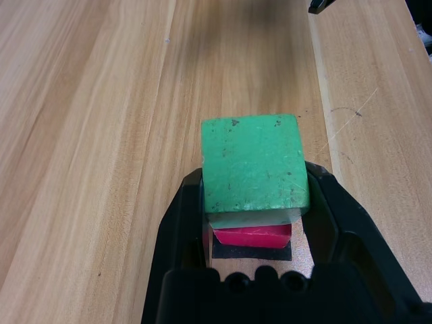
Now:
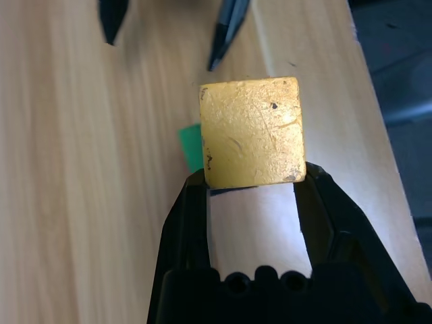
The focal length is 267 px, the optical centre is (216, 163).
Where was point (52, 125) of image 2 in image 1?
[54, 126]
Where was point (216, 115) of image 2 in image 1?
moved
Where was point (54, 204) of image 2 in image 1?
[11, 217]
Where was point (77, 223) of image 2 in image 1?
[26, 251]
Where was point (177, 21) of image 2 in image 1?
[228, 52]
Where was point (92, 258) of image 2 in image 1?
[19, 311]
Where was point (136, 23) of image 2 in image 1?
[183, 46]
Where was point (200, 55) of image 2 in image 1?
[245, 86]
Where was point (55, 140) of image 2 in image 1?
[50, 143]
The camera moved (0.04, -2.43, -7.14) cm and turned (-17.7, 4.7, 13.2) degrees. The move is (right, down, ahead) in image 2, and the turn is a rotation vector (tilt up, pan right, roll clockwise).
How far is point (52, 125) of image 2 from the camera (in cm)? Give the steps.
In image 1: (54, 126)
Lens distortion: small
With the camera's turn undone = (54, 126) rotated by (17.7, -4.7, -13.2) degrees = (-7, 79)
Shift in x = -7 − 52 = -59 px
Pixels from centre = -7 − 216 = -223 px
Depth = (focal length × move right − pixels from centre × move ahead) / shift = (267 × 0.04 − (-223) × (-7.14)) / (-59) = (10.68 − 1592.22) / (-59) = -1581.54 / (-59) = 26.8 cm
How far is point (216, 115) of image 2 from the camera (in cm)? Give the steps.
In image 1: it moved, so can't triangulate
Depth by eye ≈ 9.8 cm
